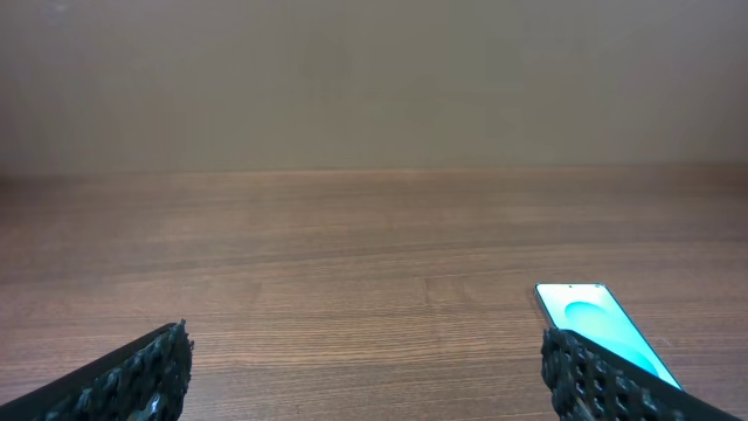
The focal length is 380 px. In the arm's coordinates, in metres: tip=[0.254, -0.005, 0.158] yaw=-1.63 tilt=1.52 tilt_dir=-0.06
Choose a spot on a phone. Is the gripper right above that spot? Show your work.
Phone: pixel (582, 309)
Spot straight below the gripper: below the picture
Gap right in the picture ≈ 0.186 m
Gap up in the picture ≈ 0.185 m
Picture right, in the arm's axes = (cos(yaw), sin(yaw)) = (cos(-1.63), sin(-1.63)) = (-0.059, -0.998)
Picture up, in the arm's axes = (-sin(yaw), cos(yaw)) = (0.998, -0.059)
Move = gap right * picture right + gap up * picture up = 0.186 * (-0.059, -0.998) + 0.185 * (0.998, -0.059) = (0.174, -0.197) m
Target = tip + move = (0.254, -0.005) + (0.174, -0.197) = (0.428, -0.202) m
Distance to move = sqrt(0.174^2 + (-0.197)^2) = 0.263 m
Lined up (within 0.02 m)? 0.263 >= 0.02, so no
